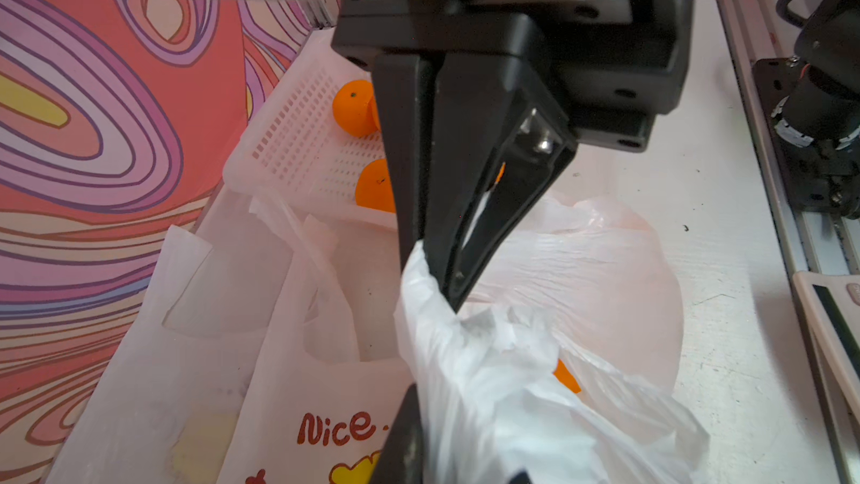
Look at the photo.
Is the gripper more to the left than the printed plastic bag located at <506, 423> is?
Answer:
yes
